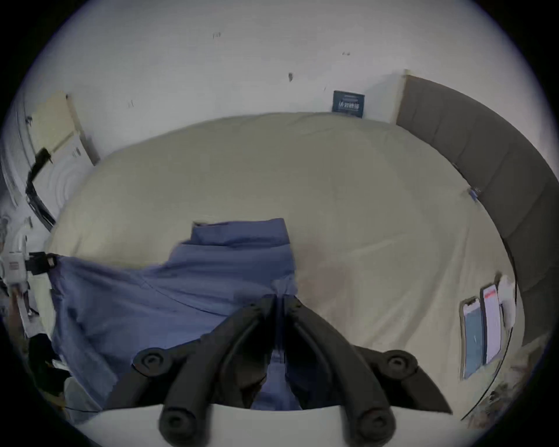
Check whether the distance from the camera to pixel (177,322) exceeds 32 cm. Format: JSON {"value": false}
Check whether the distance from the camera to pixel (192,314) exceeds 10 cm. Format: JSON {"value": true}
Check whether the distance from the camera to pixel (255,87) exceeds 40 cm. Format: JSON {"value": true}
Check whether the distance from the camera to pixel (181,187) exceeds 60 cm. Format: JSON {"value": false}
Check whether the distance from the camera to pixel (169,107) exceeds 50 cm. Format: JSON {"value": true}
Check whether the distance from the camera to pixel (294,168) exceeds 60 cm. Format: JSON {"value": false}
